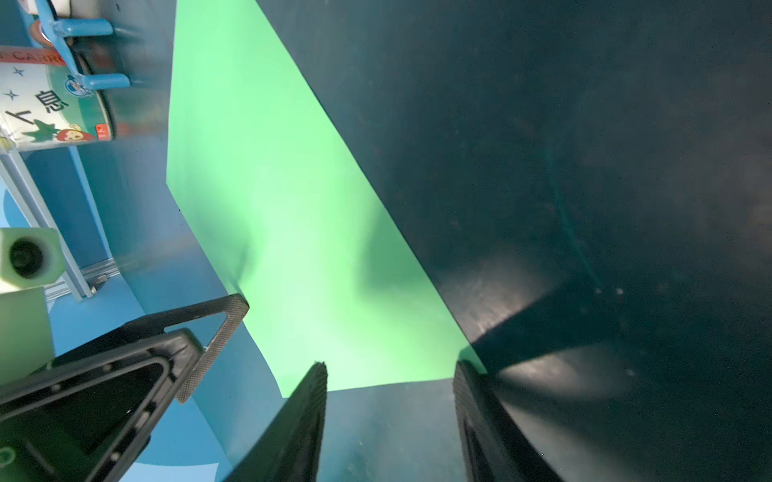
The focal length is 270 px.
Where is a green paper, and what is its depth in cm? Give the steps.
Location: (304, 245)
Opposite edges: (174, 43), (384, 383)
Apparent size = sqrt((384 - 174)^2 + (383 - 43)^2) = 400 px
True size: about 18.1 cm
Distance = focal length * true size / apparent size = 270 * 18.1 / 400 = 12.2 cm
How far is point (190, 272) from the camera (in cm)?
25.4
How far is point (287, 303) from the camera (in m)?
0.153
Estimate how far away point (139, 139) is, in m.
0.215
